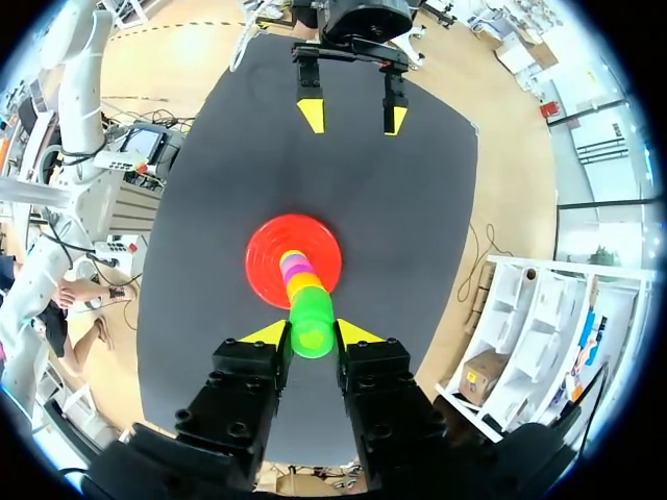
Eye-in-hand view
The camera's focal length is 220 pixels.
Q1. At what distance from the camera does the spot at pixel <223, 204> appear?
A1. 37.5 centimeters

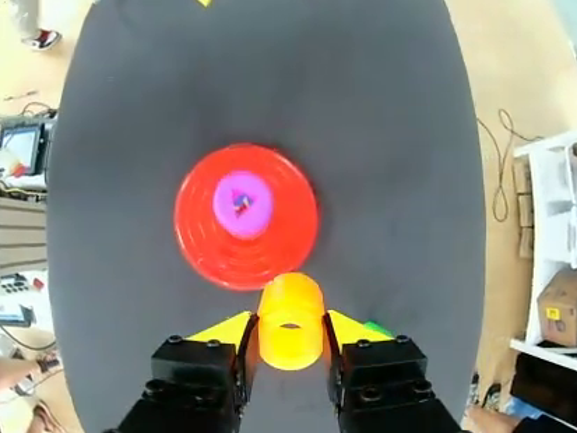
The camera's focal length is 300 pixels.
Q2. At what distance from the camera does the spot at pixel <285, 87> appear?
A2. 37.2 centimeters

